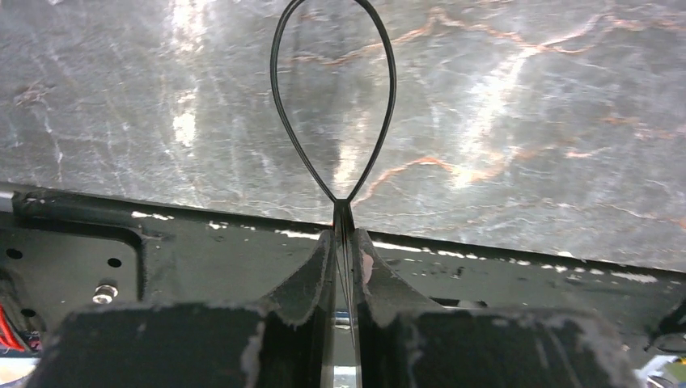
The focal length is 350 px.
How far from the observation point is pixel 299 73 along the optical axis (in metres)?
0.145

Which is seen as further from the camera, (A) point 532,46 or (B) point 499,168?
(B) point 499,168

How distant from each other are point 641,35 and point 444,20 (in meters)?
0.097

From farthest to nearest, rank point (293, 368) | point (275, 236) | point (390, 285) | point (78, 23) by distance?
1. point (275, 236)
2. point (78, 23)
3. point (390, 285)
4. point (293, 368)

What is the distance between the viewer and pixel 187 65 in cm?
13.7

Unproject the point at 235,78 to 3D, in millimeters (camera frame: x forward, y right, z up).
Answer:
(142, -46, 48)

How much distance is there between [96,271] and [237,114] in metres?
0.109

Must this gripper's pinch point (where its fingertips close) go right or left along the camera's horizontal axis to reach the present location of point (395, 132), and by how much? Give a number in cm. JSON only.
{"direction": "right", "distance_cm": 2.5}

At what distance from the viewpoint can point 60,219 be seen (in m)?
0.163

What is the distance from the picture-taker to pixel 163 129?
0.488 ft

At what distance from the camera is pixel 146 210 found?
0.168 metres

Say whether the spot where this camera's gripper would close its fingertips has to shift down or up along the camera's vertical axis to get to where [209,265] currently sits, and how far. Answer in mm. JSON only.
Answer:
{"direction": "down", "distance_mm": 20}

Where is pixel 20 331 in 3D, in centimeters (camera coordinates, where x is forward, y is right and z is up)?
(18.4, -17.4, -7.2)

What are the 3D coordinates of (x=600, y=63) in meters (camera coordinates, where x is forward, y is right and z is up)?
(0.164, 0.119, 0.063)

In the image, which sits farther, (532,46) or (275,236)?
(275,236)

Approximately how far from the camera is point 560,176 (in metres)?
0.198

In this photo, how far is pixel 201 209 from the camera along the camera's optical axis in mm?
173

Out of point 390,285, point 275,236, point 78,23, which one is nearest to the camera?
point 390,285

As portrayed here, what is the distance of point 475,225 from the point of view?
8.16 inches

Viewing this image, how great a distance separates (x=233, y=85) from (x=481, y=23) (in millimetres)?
107

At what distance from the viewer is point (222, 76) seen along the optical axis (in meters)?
0.141

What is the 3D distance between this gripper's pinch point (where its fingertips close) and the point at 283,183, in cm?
4.5

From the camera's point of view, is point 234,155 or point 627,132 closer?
point 234,155

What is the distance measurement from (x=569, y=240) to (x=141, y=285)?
0.857 feet

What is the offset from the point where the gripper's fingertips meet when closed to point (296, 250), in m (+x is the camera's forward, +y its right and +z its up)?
(0.046, -0.027, -0.013)

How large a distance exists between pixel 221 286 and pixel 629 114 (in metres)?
0.241

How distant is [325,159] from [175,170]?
0.069 m
